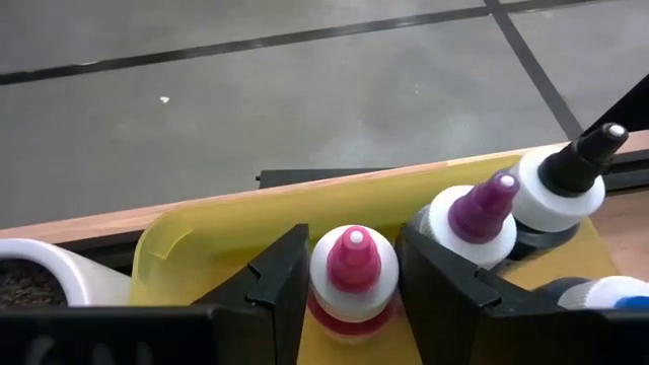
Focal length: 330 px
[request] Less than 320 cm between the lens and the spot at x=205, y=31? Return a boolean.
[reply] True
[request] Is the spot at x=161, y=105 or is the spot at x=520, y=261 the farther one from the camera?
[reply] spot at x=161, y=105
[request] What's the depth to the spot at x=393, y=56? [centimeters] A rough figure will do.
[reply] 145
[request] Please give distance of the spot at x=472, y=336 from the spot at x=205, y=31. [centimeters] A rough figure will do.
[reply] 181
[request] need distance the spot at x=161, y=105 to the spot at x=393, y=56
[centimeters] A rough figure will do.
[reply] 102
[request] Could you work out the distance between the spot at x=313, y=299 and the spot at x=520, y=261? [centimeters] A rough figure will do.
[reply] 8
